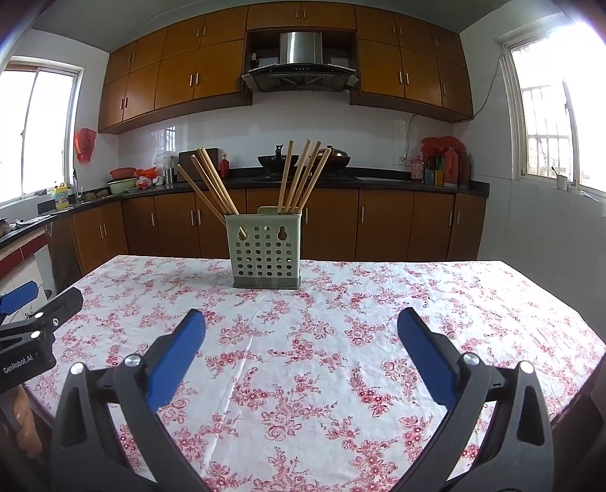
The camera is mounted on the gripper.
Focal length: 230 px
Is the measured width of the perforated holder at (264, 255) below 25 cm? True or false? true
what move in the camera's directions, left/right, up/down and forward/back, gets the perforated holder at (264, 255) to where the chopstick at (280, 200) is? right: 3.3 cm, up: 8.6 cm and back: 4.4 cm
